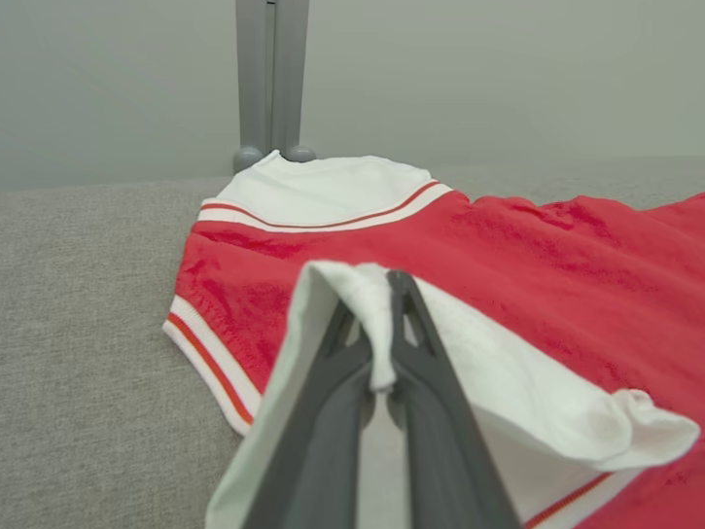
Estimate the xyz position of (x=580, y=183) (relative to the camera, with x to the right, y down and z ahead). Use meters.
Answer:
(0.188, -0.067, 0.385)

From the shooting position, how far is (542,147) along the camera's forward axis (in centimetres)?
76.9

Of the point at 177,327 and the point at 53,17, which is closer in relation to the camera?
the point at 177,327

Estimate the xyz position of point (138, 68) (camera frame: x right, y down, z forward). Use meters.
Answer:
(-0.232, -0.213, 0.513)

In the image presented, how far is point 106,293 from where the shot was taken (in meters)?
0.22

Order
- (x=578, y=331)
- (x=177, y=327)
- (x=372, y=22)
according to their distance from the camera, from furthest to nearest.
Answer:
(x=372, y=22) → (x=578, y=331) → (x=177, y=327)

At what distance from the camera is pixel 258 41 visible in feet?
1.75

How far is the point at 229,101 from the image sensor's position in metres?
0.57

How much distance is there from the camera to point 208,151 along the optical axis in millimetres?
600

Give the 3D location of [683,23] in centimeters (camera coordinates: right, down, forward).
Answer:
(50.5, -36.8, 69.3)

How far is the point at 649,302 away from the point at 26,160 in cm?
62.3

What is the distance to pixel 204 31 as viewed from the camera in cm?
50.9

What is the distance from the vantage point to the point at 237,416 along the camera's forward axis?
0.18 m

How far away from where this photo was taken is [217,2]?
49.5cm

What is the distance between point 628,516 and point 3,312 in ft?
0.86

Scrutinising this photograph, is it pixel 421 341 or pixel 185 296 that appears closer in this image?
pixel 421 341

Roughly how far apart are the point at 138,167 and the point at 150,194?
329mm

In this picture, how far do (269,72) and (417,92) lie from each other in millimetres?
200

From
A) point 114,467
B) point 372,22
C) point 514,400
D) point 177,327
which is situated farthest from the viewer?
point 372,22

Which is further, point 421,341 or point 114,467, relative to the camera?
point 114,467

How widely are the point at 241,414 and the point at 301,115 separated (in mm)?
497

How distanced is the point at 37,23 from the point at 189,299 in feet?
1.42

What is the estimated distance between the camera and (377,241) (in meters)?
0.27
